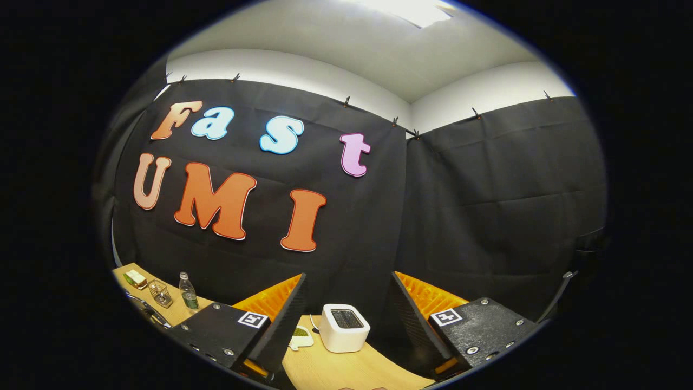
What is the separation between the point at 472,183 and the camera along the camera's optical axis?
798 mm

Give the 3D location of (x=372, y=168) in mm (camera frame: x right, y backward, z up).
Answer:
(147, -1016, 211)

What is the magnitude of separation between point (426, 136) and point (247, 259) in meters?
1.505

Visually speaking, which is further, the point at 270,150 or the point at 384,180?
the point at 384,180

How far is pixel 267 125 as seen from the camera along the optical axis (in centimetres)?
73.6

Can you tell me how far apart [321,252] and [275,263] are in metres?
0.224

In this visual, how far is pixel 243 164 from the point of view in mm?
654

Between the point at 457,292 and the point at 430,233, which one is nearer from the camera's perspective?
the point at 457,292

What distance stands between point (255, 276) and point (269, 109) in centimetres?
94.4

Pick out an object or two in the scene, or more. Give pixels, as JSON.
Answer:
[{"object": "white toaster", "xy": [344, 326]}]

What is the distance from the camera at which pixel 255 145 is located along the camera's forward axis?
691mm

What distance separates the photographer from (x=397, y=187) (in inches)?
42.74

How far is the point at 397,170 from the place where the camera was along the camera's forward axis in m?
1.116

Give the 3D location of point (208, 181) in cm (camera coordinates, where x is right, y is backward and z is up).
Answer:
(-58.9, -55.6, 8.7)

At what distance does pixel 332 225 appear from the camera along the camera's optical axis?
82.3cm

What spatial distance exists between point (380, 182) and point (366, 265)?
1.810 feet

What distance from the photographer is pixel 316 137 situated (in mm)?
869
